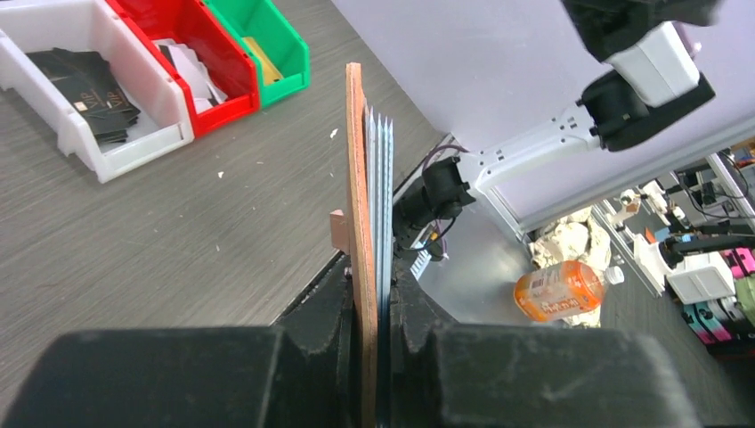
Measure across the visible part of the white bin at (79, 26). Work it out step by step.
Physical size ≈ 13.0 cm
Opposite edges: (43, 118), (134, 37)
Size in pixels = sqrt((134 - 43)^2 + (118 - 37)^2) = 122 px
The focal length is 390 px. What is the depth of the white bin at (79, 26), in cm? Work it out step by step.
Distance = focal length * physical size / size in pixels = 390 * 13.0 / 122 = 41.6 cm
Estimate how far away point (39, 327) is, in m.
0.349
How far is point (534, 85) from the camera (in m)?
0.781
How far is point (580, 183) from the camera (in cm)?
84.3
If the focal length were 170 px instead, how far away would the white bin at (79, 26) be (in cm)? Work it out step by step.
Distance = focal length * physical size / size in pixels = 170 * 13.0 / 122 = 18.1 cm
